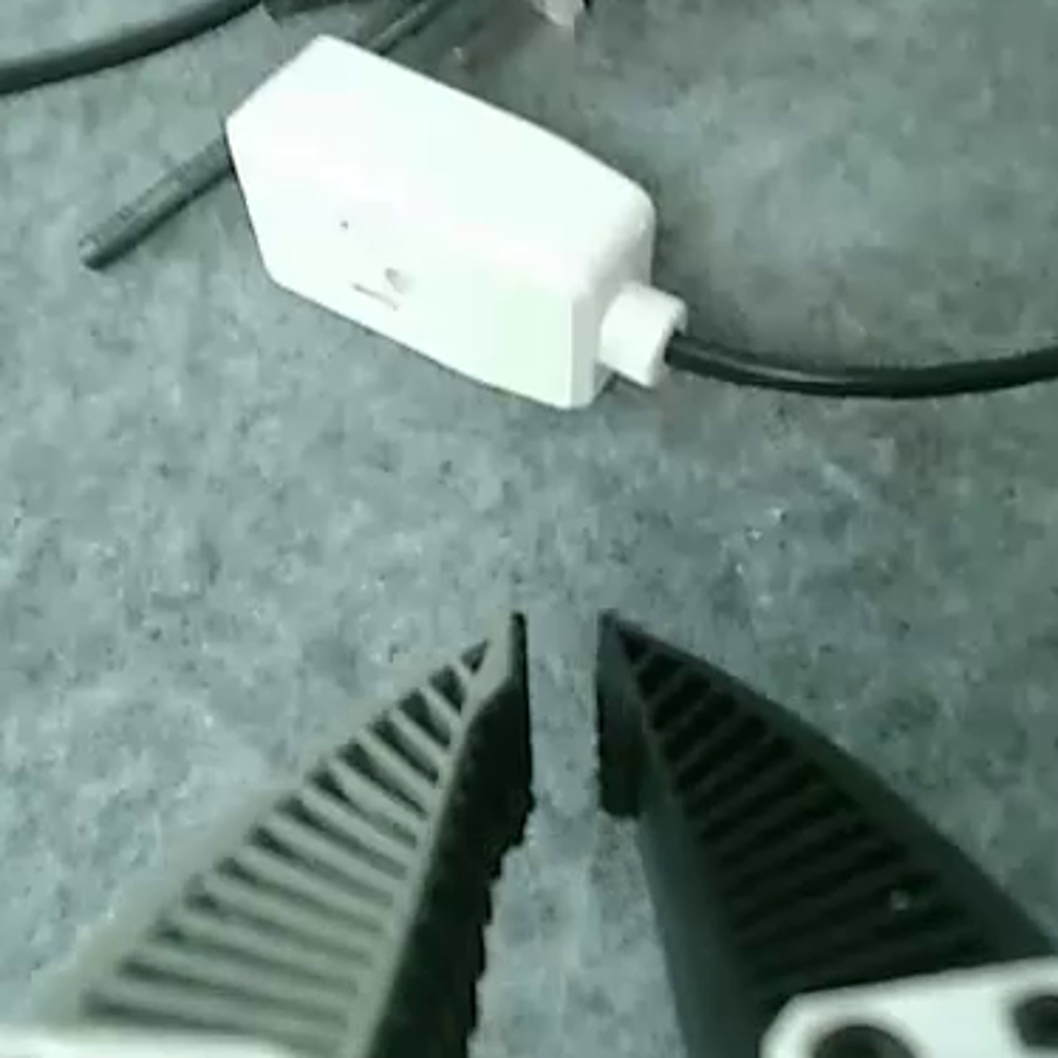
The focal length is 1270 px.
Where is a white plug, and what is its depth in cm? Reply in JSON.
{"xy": [422, 213], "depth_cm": 14.4}
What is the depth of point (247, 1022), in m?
0.077
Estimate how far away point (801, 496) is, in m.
0.157
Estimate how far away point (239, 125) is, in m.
0.150
